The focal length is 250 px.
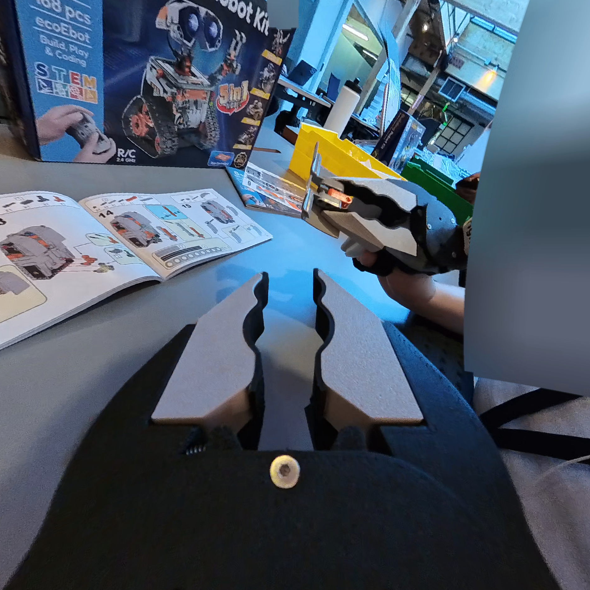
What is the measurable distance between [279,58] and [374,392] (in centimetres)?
50.4

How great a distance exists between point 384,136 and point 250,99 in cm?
95.2

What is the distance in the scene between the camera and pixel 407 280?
0.304m

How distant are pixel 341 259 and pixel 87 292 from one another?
340mm

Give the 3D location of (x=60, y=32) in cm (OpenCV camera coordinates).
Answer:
(-20.1, -22.5, 21.5)

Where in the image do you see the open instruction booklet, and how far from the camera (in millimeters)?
[89, 242], 204 millimeters

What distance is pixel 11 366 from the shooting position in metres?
0.143

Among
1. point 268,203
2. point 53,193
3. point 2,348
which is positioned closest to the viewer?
point 2,348

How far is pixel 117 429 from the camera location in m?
0.061

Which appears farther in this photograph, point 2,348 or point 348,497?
point 2,348

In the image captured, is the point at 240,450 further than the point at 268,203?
No

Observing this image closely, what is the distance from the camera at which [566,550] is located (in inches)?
6.11

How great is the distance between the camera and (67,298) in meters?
0.172

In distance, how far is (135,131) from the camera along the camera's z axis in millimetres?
313

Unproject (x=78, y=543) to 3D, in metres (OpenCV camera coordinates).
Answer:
(-0.036, 0.041, 0.041)

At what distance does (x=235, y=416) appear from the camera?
6.9cm

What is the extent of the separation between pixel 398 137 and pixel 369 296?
1.045m

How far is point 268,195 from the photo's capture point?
463 mm
